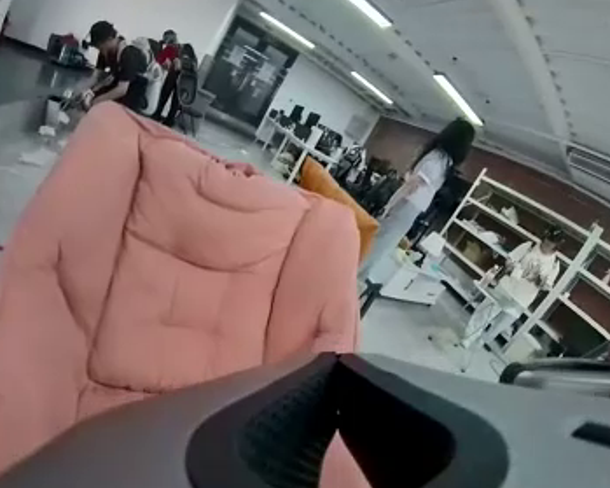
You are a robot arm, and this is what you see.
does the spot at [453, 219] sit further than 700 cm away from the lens no
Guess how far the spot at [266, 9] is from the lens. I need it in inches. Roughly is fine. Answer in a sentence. The spot at [266, 9] has a depth from the camera of 148 in.
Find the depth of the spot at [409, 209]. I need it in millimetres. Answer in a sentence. The distance from the camera to the spot at [409, 209] is 1822 mm.
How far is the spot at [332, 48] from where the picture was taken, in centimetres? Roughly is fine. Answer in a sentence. Seen from the camera, the spot at [332, 48] lies at a depth of 429 cm.
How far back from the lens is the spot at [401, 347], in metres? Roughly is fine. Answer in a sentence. The camera sees the spot at [401, 347] at a depth of 1.89 m.
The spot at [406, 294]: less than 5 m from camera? yes
